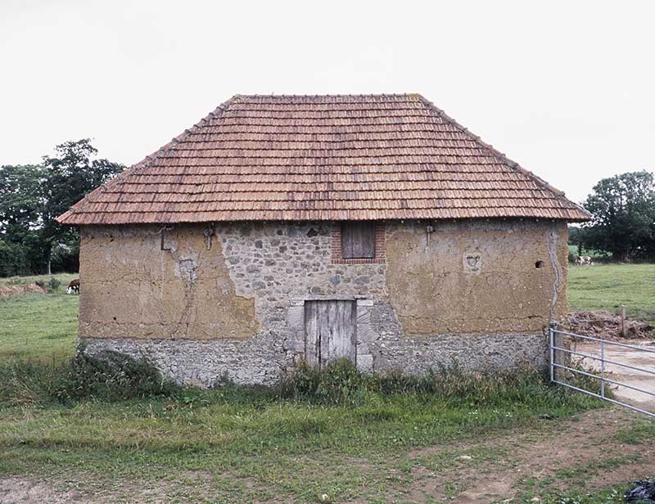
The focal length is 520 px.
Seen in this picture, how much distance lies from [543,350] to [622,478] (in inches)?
162

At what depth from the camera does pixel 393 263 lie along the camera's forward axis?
34.0ft

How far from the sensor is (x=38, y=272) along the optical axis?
3841cm

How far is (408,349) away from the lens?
10.2 m

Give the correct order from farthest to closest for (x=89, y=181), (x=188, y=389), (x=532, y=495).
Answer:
(x=89, y=181)
(x=188, y=389)
(x=532, y=495)

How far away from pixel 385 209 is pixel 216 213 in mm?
3302

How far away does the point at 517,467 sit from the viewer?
22.3ft

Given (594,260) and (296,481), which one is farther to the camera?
(594,260)

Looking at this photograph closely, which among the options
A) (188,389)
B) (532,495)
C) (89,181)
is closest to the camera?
(532,495)

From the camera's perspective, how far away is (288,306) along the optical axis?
10.3 metres

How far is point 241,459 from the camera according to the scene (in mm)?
7141

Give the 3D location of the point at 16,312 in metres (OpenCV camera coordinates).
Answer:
(-12.35, 2.39, 20.61)

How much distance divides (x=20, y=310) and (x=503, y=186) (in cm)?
1954

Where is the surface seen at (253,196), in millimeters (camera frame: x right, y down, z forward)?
(-1494, -1114, 10453)

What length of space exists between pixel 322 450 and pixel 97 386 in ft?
15.3

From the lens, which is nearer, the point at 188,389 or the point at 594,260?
the point at 188,389

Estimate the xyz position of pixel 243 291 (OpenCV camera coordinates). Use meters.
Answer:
(-1.67, 0.79, 10.31)

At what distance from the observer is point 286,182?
10812 mm

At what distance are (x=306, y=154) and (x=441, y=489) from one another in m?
7.49

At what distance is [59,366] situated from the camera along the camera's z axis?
35.0 feet

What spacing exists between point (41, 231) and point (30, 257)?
2.02 meters

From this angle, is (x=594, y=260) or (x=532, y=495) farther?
(x=594, y=260)

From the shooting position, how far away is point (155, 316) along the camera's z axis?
33.9 ft
